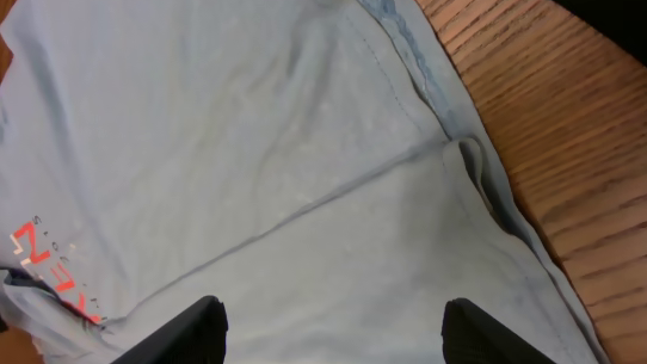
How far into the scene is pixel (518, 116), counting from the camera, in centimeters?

14.3cm.

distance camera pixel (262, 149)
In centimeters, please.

21.3cm.

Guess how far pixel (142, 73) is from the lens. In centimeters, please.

23.7cm.

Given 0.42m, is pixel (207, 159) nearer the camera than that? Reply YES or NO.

YES.

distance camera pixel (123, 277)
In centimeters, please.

35.8cm.

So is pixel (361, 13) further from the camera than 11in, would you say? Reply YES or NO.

NO.

